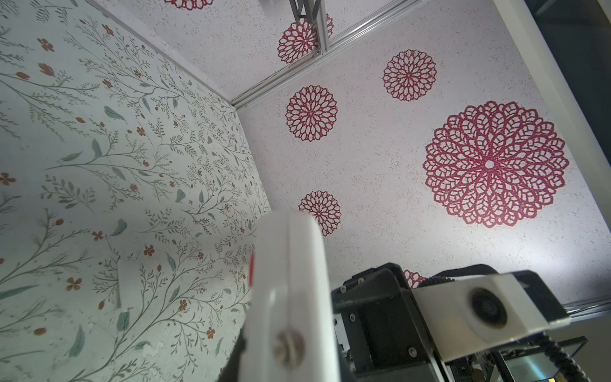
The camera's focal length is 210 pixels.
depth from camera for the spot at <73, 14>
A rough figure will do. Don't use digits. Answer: Thirty-four centimetres.
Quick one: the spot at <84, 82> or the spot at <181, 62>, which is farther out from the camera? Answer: The spot at <181, 62>.
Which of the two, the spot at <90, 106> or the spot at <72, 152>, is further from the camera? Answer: The spot at <90, 106>.
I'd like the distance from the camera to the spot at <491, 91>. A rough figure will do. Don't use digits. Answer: Sixty-nine centimetres.
